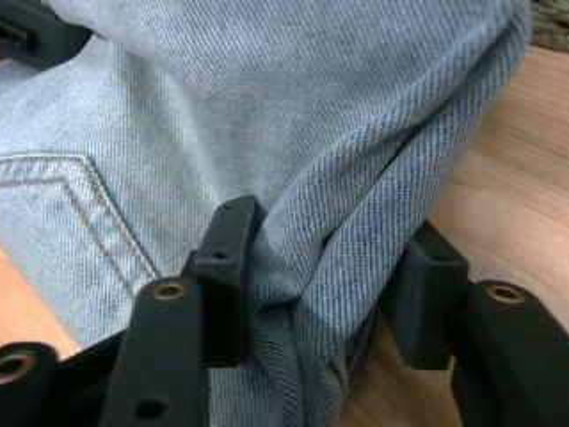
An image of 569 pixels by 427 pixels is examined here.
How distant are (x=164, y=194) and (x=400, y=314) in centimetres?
7.9

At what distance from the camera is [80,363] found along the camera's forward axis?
0.202 feet

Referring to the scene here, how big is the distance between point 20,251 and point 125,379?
105 millimetres

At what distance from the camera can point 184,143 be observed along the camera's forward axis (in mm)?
123

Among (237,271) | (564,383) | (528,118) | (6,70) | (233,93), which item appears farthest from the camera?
(6,70)

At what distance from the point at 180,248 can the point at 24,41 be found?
94mm

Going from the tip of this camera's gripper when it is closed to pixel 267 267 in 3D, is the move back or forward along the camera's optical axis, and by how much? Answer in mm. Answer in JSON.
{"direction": "back", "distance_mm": 29}

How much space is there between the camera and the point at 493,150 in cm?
11.8

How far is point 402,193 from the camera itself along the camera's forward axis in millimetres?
78

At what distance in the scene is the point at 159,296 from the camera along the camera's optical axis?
0.221 ft

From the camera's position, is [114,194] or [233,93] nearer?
[233,93]

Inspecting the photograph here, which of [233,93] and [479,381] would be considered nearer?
[479,381]

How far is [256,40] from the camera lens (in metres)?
0.09

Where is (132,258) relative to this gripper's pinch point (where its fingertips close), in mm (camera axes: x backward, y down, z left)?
(-2, 7, 51)

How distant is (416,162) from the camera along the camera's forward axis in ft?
0.25

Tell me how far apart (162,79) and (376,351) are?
106mm

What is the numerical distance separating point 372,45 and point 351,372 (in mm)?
77

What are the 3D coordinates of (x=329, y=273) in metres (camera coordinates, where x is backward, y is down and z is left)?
(-0.080, 0.012, -0.009)

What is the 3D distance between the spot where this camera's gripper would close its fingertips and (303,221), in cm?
3.2

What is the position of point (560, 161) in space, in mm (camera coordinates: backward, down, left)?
(-111, -15, -79)

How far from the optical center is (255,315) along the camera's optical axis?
8.2 centimetres

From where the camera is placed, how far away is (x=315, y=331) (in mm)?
80

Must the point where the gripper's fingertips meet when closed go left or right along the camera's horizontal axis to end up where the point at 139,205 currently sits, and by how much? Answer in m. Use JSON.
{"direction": "left", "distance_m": 0.052}

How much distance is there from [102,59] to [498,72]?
0.432 feet

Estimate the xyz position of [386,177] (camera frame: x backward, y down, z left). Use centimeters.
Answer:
(-7.8, -0.7, -2.0)

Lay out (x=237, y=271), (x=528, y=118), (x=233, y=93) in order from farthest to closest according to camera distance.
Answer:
(x=528, y=118) > (x=233, y=93) > (x=237, y=271)

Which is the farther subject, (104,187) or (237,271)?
(104,187)
